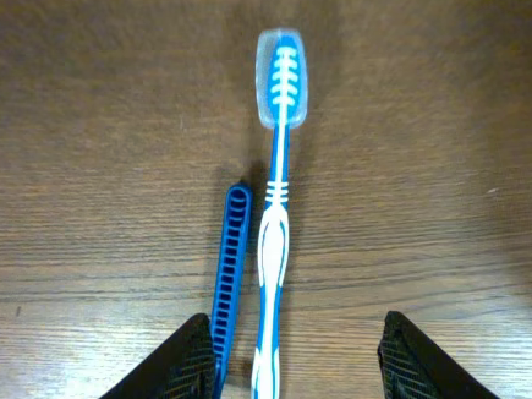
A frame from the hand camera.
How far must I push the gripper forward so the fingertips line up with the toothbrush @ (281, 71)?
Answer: 9.0cm
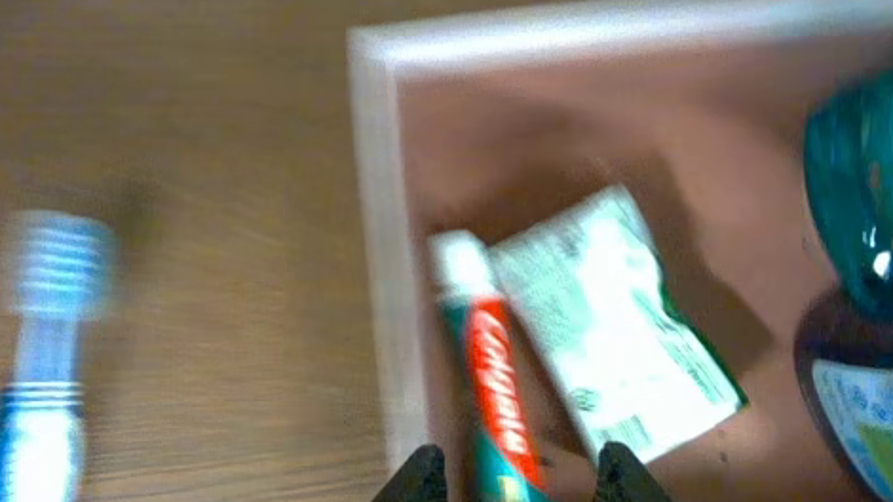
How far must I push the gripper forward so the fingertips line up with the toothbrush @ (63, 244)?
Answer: 14.1cm
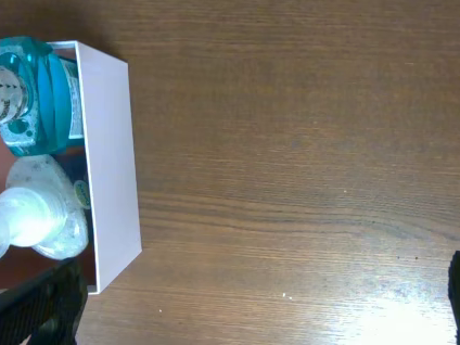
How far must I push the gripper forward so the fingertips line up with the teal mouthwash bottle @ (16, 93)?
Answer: 12.2cm
